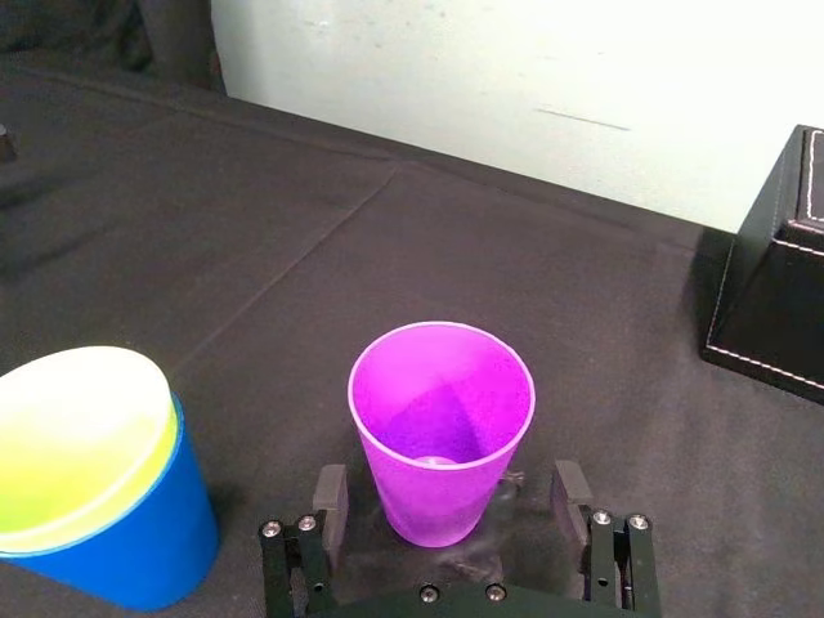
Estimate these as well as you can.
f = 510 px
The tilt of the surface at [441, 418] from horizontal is 83°.
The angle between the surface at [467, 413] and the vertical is 5°.
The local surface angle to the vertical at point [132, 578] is 6°.
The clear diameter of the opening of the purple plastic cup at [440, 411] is 0.060m.
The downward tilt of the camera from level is 44°.
